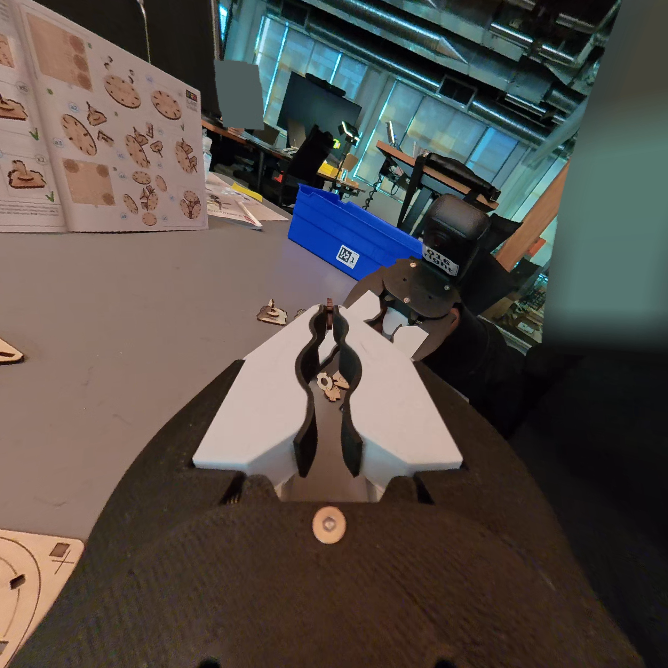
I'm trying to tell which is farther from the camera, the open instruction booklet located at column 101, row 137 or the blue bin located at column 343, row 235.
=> The blue bin is deeper.
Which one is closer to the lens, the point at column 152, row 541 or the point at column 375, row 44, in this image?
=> Going with the point at column 152, row 541.
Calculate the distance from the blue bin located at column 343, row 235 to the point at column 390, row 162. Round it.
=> About 158 centimetres apart.
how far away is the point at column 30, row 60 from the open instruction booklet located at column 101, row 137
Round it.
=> About 6 centimetres.
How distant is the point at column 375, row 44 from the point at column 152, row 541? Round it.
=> About 717 centimetres apart.
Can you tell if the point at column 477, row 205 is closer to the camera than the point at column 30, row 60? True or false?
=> false
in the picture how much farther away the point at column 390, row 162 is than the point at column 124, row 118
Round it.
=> by 148 centimetres
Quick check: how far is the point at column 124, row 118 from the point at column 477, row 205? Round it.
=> It's about 164 centimetres.
